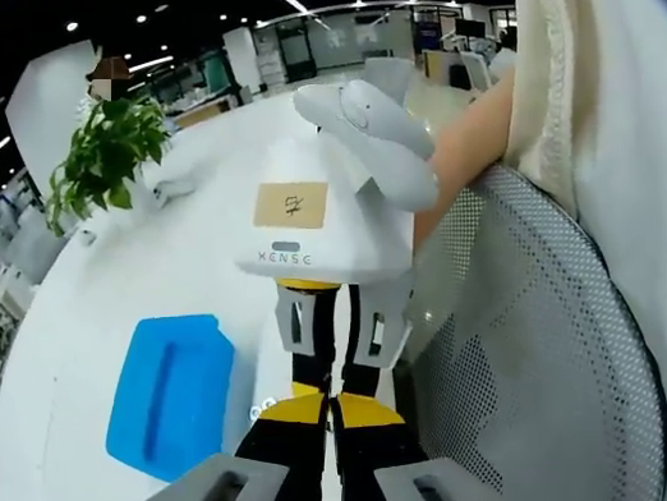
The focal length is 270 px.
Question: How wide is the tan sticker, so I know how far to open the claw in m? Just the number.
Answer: 0.014

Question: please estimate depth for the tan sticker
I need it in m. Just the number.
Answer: 0.080

